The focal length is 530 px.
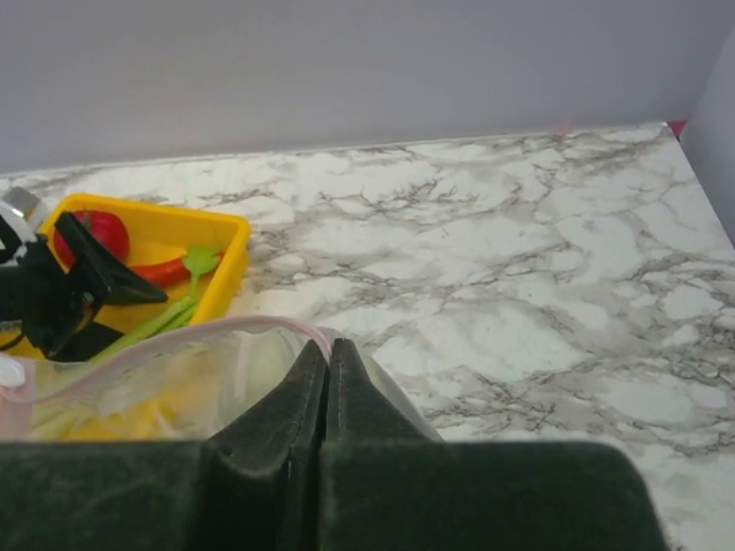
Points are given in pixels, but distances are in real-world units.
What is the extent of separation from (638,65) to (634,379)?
1.289 feet

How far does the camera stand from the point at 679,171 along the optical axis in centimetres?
65.7

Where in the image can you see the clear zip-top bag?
[162, 394]

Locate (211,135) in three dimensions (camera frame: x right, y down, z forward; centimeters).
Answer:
(-21.5, -19.3, 72.5)

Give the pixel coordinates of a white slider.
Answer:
[4, 377]

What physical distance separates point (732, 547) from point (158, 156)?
77.8cm

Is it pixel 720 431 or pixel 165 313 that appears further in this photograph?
pixel 165 313

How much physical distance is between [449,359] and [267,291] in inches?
8.50

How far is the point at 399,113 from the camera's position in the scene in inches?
27.73

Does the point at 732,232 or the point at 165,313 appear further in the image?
the point at 732,232

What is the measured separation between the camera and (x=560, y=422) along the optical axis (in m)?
0.48

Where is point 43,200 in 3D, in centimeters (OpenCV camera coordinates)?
(-44.7, -10.4, 71.5)

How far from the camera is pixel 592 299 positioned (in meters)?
0.56

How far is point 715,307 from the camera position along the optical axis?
0.54m

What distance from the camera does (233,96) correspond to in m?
0.68

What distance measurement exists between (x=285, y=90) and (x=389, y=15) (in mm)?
160

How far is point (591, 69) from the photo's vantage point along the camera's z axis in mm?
656

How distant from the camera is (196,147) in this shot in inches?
29.18
